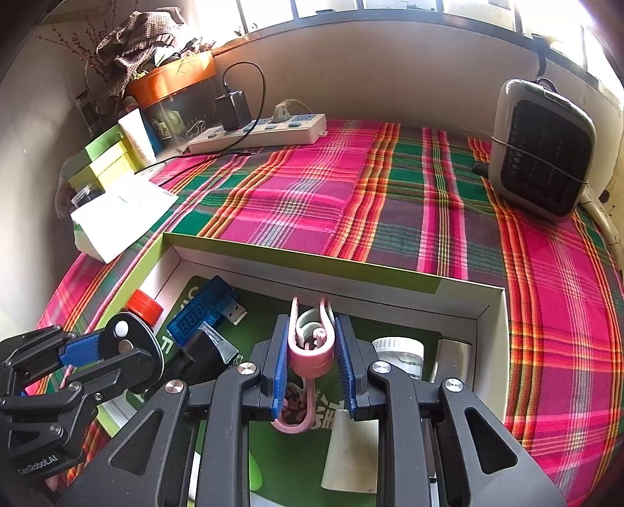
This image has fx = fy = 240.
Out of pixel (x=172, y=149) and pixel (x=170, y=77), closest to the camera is pixel (x=170, y=77).
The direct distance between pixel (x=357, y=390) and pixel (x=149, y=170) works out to 563 mm.
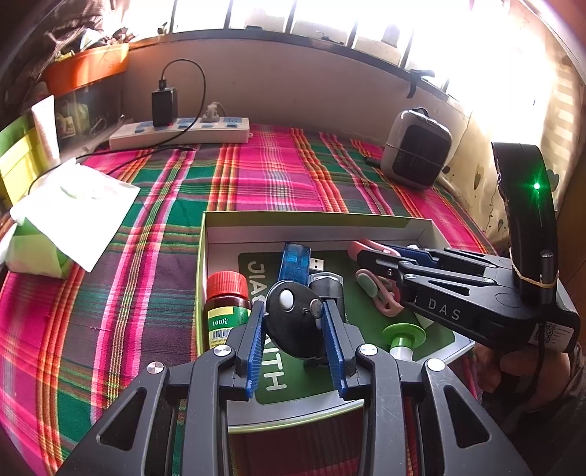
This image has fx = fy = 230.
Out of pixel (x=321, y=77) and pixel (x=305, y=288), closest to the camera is pixel (x=305, y=288).
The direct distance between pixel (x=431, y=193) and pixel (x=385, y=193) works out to 152 mm.
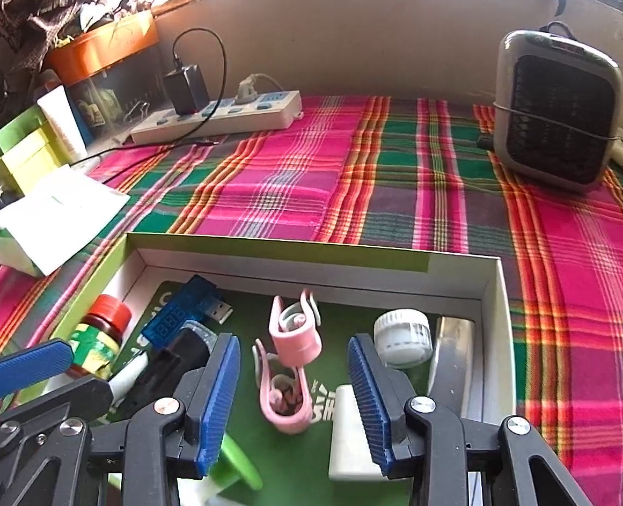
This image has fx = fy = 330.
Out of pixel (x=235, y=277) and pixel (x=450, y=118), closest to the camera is pixel (x=235, y=277).
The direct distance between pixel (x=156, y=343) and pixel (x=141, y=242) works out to 82 mm.
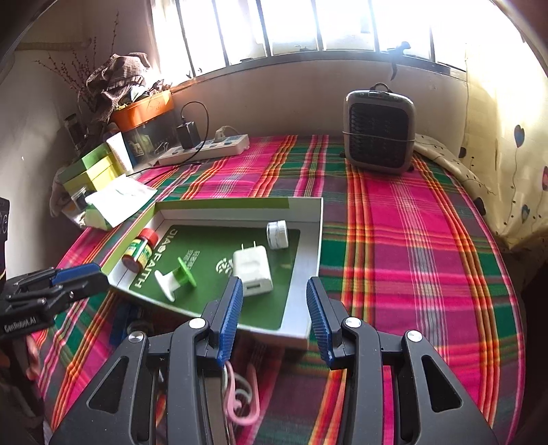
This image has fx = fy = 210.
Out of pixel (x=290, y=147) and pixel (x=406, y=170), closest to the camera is pixel (x=406, y=170).
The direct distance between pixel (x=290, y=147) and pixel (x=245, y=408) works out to 458 mm.
